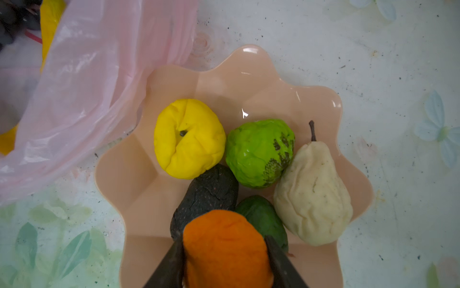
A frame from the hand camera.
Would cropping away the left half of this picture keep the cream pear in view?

Yes.

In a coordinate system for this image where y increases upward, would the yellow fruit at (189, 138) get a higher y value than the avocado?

Yes.

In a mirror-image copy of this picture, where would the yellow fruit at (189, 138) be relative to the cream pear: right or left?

Right.

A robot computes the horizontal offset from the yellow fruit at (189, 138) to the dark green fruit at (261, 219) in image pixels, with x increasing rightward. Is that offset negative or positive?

Positive.

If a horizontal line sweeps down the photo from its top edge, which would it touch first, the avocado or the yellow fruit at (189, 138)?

The yellow fruit.

